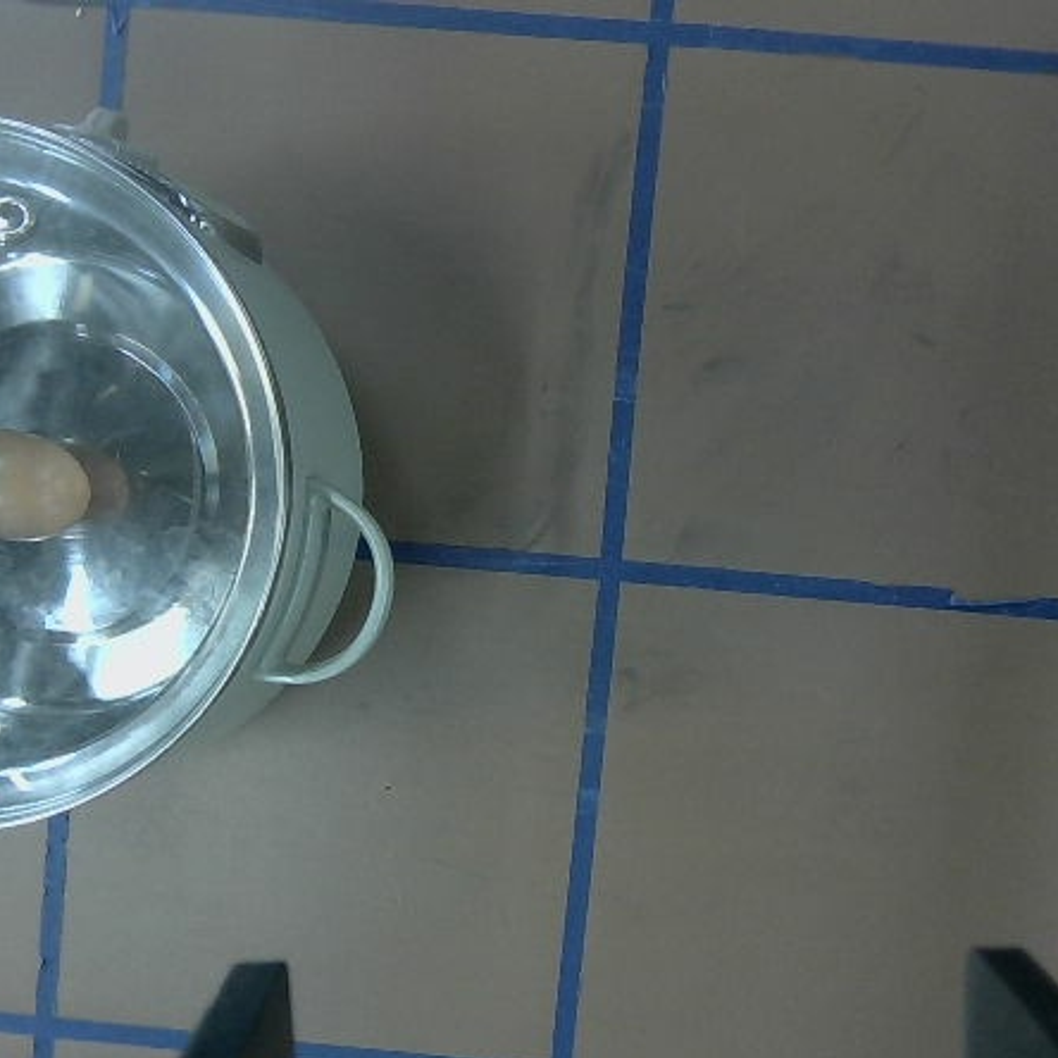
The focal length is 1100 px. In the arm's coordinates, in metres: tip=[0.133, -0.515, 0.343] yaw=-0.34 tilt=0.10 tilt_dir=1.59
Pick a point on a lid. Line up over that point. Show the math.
Lid: at (32, 487)
Spot straight below the gripper: (592, 698)
Error right in the image ≈ -0.205 m
Error up in the image ≈ 0.092 m
Image right, in the arm's axes = (cos(yaw), sin(yaw)) = (cos(-0.34), sin(-0.34)) = (0.943, -0.333)
Image up, in the arm's axes = (-sin(yaw), cos(yaw)) = (0.333, 0.943)
Move = error right · image right + error up · image up = -0.205 · (0.943, -0.333) + 0.092 · (0.333, 0.943) = (-0.163, 0.155) m
Target = tip + move = (0.133, -0.515) + (-0.163, 0.155) = (-0.030, -0.360) m
Length of the move = √((-0.163)² + 0.155²) = 0.225 m
Lined up before the move (within 0.02 m)? 0.225 ≥ 0.02, so no
